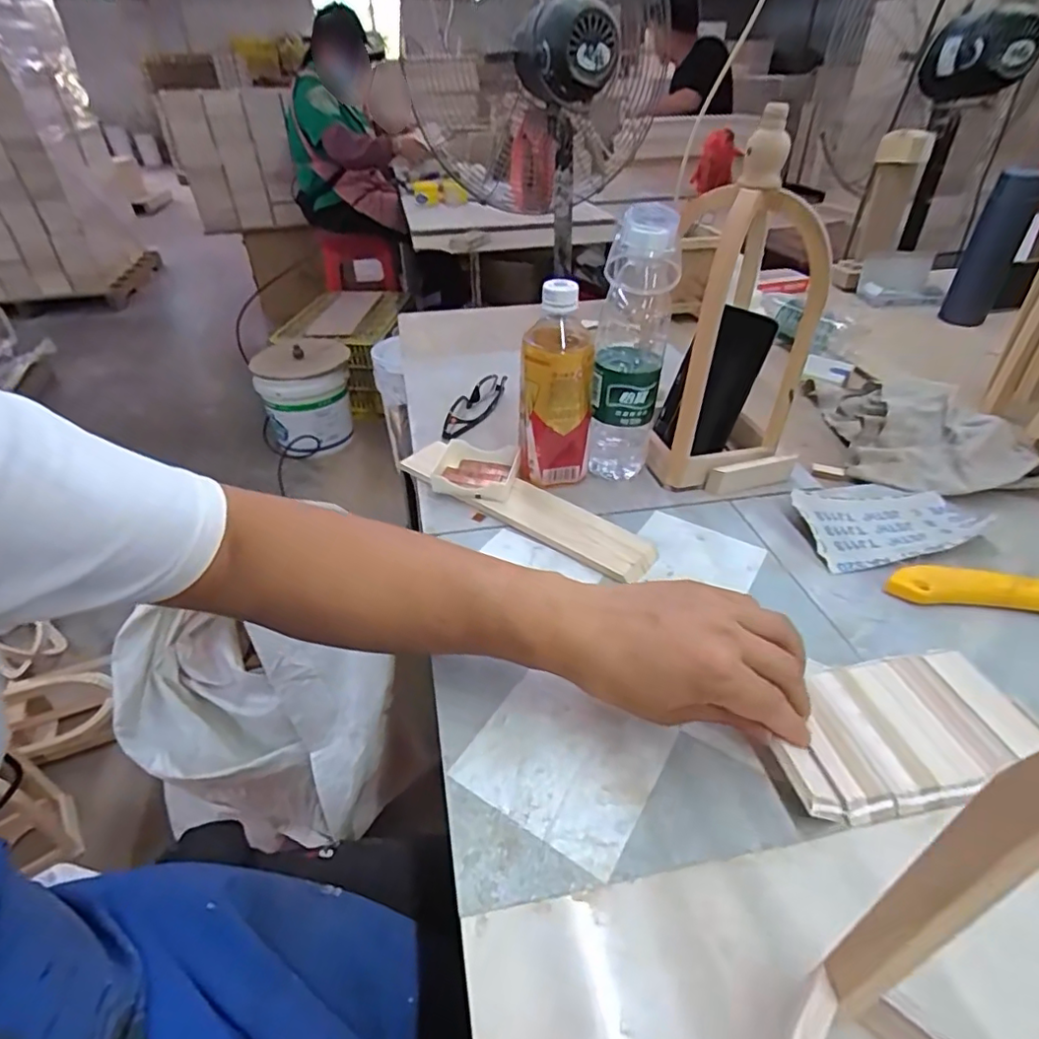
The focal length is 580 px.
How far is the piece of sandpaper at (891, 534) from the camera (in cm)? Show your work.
Edges: (809, 532), (991, 518)
Physical span ≈ 16.9 cm
Apparent span = √((991 − 809)² + (532 − 518)²) = 183 px
Distance from the camera = focal length × physical span ÷ apparent span = 580 × 16.9 ÷ 183 = 53.6 cm
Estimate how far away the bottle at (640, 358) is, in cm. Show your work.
Edges: (656, 202), (605, 479)
Physical span ≈ 25.9 cm
Apparent span = √((656 − 605)² + (479 − 202)²) = 282 px
Distance from the camera = focal length × physical span ÷ apparent span = 580 × 25.9 ÷ 282 = 53.3 cm
